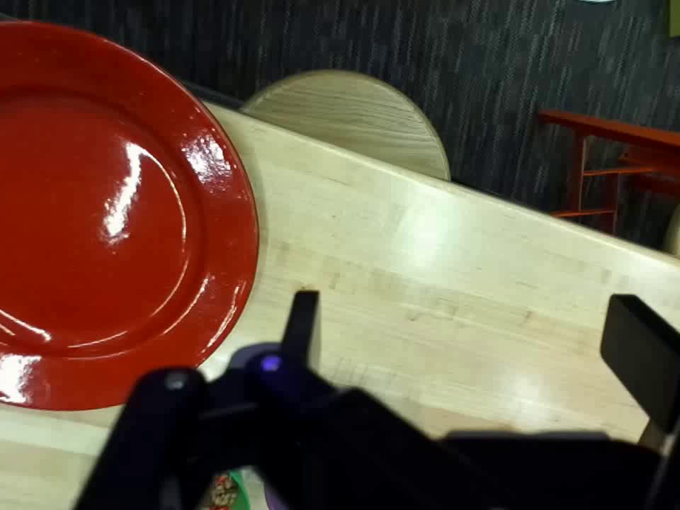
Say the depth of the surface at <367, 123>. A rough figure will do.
It's 79 centimeters away.
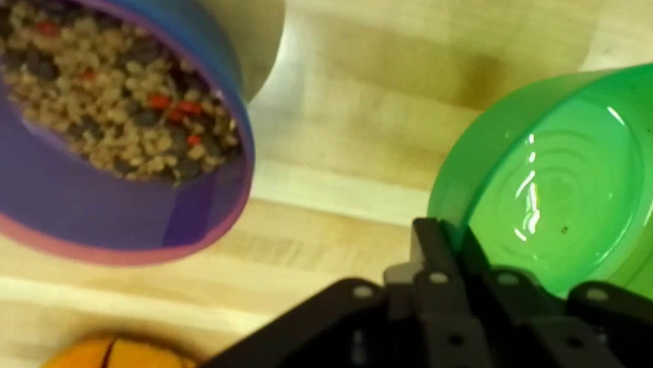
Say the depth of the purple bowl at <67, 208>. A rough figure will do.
It's 23 centimeters away.
